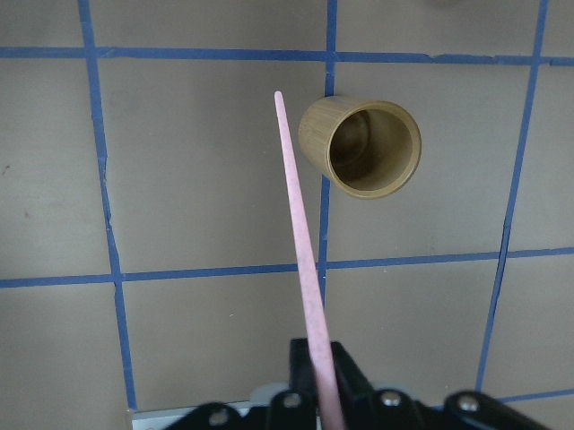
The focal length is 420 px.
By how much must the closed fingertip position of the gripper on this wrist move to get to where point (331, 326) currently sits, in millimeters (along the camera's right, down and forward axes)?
(43, 85, 374)

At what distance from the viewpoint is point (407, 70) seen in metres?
0.449

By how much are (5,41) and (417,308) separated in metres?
0.541

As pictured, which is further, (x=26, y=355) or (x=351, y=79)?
(x=26, y=355)

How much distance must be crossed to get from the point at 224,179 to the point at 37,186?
0.629 ft

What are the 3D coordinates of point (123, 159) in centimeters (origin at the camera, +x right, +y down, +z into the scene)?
(-17.2, -5.8, 43.4)

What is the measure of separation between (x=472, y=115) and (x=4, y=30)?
484 millimetres

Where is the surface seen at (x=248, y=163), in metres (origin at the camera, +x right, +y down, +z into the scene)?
(-0.044, -0.056, 0.455)

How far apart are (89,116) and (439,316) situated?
0.482 m

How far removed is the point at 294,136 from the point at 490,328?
0.382 m

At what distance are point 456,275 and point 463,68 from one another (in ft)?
0.832

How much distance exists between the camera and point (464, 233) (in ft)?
1.708

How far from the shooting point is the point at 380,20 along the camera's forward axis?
0.429m

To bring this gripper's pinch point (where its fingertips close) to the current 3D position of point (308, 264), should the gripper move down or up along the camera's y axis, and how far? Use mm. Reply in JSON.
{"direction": "up", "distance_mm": 35}

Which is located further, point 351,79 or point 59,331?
point 59,331

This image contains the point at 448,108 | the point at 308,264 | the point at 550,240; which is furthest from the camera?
the point at 550,240

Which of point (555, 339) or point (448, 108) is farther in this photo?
point (555, 339)

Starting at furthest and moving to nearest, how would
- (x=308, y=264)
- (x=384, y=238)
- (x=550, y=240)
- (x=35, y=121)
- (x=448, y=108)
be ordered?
(x=550, y=240)
(x=384, y=238)
(x=448, y=108)
(x=35, y=121)
(x=308, y=264)

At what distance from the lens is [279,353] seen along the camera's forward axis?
535 millimetres

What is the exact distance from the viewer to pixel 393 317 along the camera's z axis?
0.544 meters

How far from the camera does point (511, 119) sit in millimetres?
483

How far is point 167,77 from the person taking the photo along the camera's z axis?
0.416m

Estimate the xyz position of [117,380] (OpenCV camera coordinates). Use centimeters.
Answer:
(-21.2, 20.4, 51.3)

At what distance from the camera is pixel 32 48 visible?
391 mm

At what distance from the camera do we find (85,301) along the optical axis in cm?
47.5

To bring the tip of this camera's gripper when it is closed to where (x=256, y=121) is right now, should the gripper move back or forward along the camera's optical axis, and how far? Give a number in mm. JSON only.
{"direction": "forward", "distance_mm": 282}

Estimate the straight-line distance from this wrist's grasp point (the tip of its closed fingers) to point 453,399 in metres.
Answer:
0.061
